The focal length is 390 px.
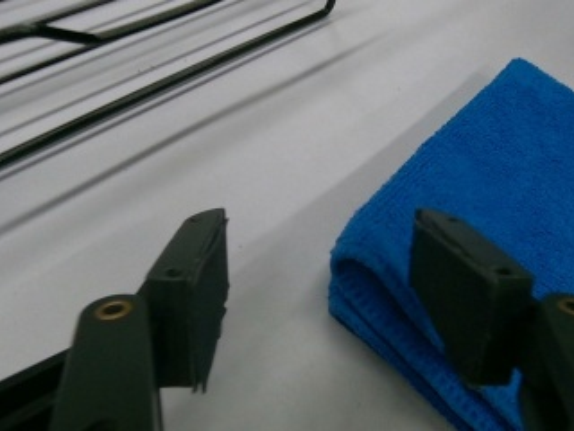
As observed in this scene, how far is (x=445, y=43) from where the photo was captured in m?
0.204

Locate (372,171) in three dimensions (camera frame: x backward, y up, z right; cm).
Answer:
(-16.0, 1.8, 3.5)

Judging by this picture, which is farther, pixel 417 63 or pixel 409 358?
pixel 417 63

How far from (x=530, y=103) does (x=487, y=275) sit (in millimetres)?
134

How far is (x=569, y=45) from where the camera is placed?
0.219 metres

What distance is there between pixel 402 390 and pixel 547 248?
0.235ft

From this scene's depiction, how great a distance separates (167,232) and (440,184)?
9.8 cm

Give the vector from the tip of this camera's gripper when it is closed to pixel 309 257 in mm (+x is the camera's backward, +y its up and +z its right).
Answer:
(-26, -8, 0)

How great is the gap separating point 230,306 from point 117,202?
5.6cm

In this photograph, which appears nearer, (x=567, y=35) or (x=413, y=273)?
(x=413, y=273)

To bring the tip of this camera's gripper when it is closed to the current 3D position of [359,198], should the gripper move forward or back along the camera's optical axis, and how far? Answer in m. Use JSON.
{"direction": "forward", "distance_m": 0.040}

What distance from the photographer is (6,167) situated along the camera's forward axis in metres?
0.137

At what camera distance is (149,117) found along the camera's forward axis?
0.156 metres

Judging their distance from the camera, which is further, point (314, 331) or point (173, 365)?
point (314, 331)

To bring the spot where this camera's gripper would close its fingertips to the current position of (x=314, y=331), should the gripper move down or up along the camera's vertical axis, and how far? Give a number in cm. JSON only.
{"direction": "down", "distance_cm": 3.1}

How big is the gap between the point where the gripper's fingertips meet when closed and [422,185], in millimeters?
44

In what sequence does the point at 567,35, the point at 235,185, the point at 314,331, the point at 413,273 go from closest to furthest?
the point at 413,273 < the point at 314,331 < the point at 235,185 < the point at 567,35

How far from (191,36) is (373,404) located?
170 millimetres

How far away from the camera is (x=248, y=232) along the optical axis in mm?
140

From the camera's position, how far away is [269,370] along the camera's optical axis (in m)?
0.119

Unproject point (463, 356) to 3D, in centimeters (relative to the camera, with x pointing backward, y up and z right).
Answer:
(-7.7, -2.8, 3.5)

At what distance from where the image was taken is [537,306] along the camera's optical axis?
6.8 centimetres

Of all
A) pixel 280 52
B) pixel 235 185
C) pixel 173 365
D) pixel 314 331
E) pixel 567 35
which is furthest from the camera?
pixel 567 35

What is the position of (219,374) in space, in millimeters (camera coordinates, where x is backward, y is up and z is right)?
(-117, -48, -20)

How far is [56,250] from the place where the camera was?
127mm

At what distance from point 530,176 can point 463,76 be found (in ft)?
0.230

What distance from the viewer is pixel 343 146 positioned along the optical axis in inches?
6.43
